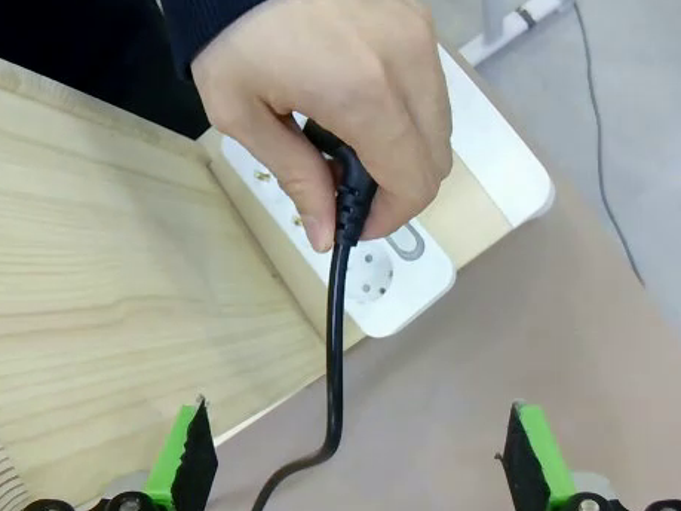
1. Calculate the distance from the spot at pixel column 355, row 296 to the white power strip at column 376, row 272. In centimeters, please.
about 1.9 centimeters
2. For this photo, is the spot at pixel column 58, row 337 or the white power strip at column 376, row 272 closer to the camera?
the spot at pixel column 58, row 337
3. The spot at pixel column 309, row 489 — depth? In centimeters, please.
about 42.2 centimeters
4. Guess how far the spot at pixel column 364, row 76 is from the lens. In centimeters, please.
about 15.9 centimeters
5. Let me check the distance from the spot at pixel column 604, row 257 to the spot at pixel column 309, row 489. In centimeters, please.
about 30.3 centimeters
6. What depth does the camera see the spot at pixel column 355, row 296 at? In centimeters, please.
about 32.6 centimeters
